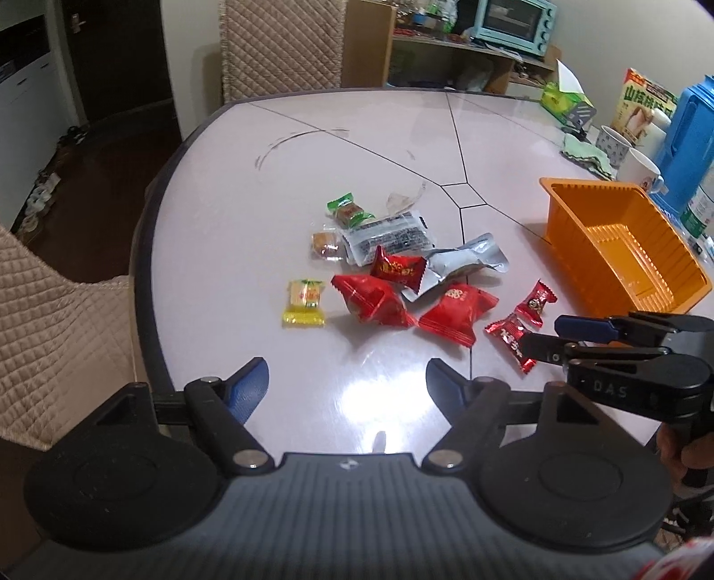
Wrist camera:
Q: So how far is the green cloth @ (585, 154) from the point at (193, 508) (inches)? Leave out the unit.
A: 29.2
Q: So how far is the point at (94, 126) from the tissue box @ (562, 101) (inches)? Leave out the unit.
A: 127.6
Q: So how far is the silver pouch @ (464, 263) from the point at (417, 141) (inches)? Leave out the unit.
A: 10.7
Q: So how far is the point at (272, 162) from the yellow candy @ (304, 301) (inches)? Leave out the unit.
A: 9.1
